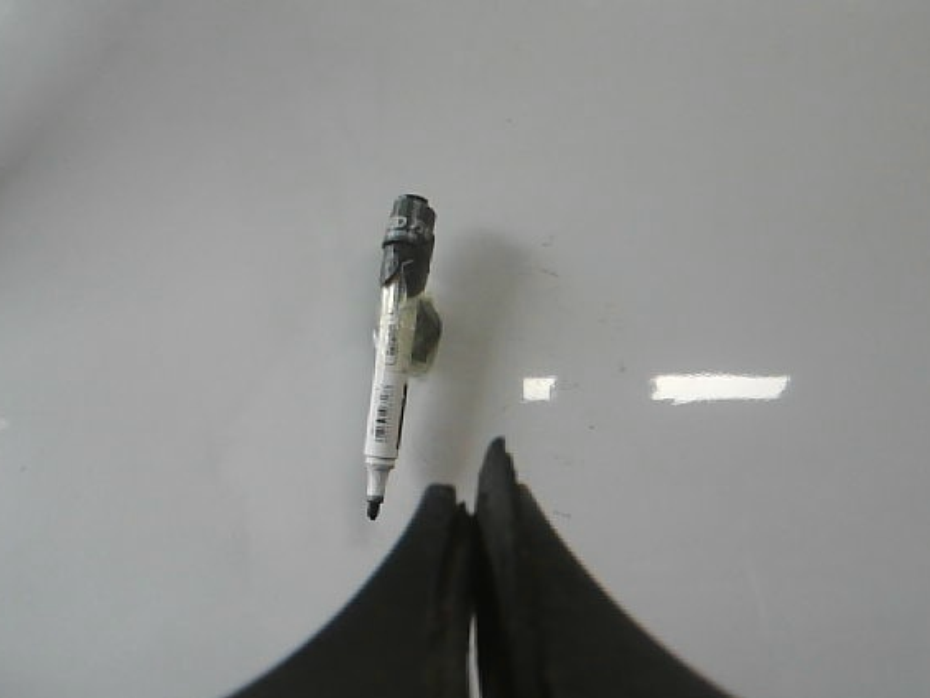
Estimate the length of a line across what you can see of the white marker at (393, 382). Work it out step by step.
Physical span ≈ 13.1 cm
Endpoints: (381, 502), (413, 196)
Apparent span = √((413 − 381)² + (502 − 196)²) = 308 px
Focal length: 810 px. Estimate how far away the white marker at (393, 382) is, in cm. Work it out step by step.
Distance = focal length × physical span / apparent span = 810 × 13.1 / 308 = 34.5 cm
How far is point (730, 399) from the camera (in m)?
0.37
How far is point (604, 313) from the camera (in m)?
0.37
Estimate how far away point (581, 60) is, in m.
0.38
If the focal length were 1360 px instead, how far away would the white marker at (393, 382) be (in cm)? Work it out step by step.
Distance = focal length × physical span / apparent span = 1360 × 13.1 / 308 = 57.8 cm
